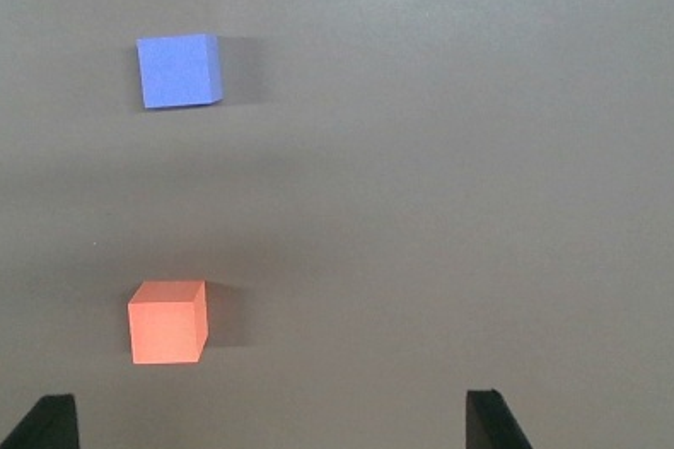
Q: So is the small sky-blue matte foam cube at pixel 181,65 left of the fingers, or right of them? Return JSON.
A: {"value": "left"}
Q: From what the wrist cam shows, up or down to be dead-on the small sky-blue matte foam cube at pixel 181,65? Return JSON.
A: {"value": "up"}
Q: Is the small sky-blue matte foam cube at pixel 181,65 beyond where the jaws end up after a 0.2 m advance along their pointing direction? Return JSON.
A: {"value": true}
